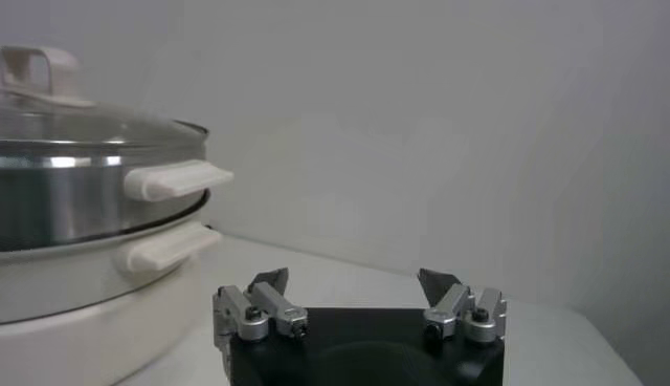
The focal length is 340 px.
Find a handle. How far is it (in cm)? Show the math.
Location: (61, 94)
Endpoints: (46, 101), (48, 48)
Apparent size = √((48 - 46)² + (101 - 48)²) = 53 px
Real size ≈ 4.5 cm
Distance from the camera = focal length × real size / apparent size = 340 × 4.5 / 53 = 28.9 cm
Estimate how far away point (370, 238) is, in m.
0.594
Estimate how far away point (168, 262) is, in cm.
27.1
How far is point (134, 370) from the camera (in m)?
0.317
